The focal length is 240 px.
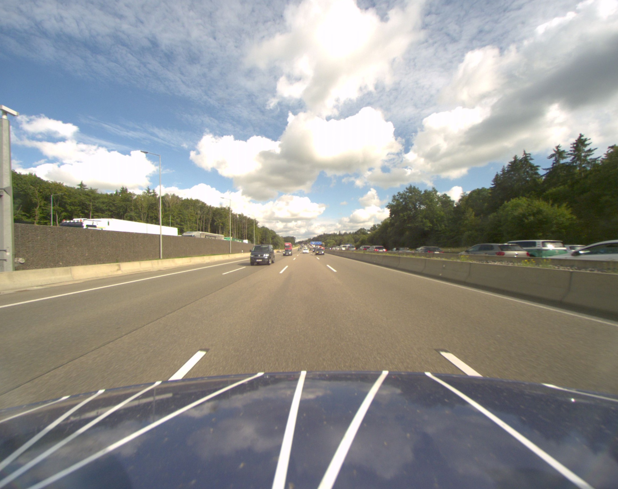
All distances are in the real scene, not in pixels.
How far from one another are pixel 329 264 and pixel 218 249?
97.7 ft

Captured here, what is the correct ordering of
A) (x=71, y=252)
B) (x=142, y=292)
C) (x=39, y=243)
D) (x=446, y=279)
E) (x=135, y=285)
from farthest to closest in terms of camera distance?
(x=71, y=252) > (x=39, y=243) > (x=135, y=285) > (x=446, y=279) > (x=142, y=292)

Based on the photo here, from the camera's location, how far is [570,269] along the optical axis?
23.3 feet

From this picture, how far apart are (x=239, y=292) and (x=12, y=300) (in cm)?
859

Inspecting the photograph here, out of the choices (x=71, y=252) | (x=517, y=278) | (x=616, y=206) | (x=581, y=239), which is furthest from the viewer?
(x=581, y=239)

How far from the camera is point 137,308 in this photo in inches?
279

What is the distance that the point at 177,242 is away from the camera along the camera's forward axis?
102ft

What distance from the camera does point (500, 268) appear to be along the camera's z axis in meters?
8.84

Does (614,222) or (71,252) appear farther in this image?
(614,222)

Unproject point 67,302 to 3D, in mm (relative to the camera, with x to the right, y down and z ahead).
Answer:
(-8464, 2037, 8248)

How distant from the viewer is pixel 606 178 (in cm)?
3005

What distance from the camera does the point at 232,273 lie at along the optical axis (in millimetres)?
16442

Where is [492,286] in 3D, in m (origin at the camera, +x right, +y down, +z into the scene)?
(6.14, 1.42, 8.22)

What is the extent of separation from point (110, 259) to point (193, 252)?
15365 mm

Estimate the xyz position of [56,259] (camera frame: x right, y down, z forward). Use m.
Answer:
(-16.95, 0.99, 15.86)

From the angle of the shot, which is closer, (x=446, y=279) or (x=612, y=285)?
(x=612, y=285)

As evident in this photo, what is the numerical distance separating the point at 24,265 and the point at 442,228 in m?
85.1

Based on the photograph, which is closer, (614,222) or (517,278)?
(517,278)

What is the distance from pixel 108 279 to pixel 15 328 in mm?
10719

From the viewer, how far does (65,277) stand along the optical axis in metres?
12.7

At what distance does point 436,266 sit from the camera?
11839 millimetres

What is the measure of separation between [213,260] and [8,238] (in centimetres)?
2165

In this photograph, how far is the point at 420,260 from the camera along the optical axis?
13.6 m
